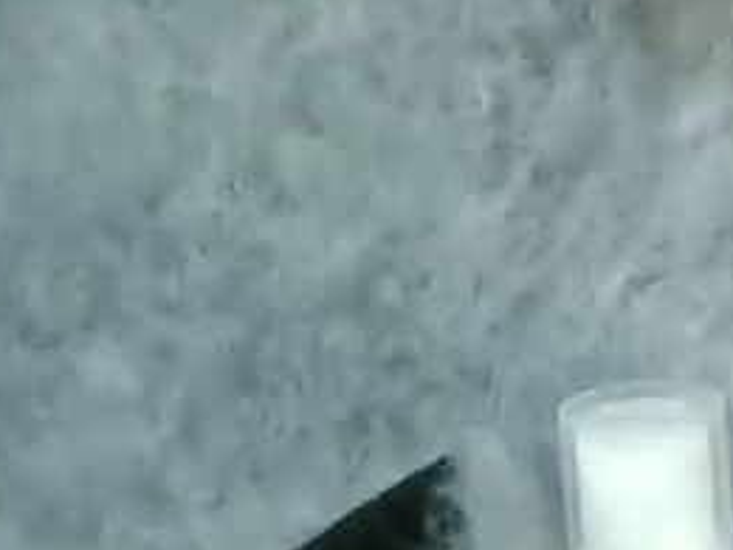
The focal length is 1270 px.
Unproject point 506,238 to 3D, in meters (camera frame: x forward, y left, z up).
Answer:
(0.136, -0.015, 0.004)

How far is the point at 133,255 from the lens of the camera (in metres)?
0.144

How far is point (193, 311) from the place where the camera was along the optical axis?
0.475 feet

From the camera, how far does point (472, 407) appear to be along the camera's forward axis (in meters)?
0.141

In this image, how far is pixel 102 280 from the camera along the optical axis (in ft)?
0.478

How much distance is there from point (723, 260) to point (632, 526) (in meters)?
0.032

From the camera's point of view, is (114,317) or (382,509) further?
(114,317)

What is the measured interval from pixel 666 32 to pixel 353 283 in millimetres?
43

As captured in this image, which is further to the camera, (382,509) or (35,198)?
(35,198)

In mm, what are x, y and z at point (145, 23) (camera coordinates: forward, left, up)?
(138, 23, 26)

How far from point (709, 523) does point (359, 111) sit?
0.182ft

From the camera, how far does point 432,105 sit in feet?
0.439

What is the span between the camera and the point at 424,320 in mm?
140

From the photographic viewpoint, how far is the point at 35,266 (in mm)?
147

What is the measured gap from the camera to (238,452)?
148mm

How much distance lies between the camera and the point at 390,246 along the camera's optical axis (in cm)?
13.9

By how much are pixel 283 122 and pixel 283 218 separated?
1.0 cm

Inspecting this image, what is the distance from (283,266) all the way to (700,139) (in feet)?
0.154

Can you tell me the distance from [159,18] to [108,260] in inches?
1.07

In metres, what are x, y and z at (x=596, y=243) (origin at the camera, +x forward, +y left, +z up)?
(0.134, -0.024, 0.003)
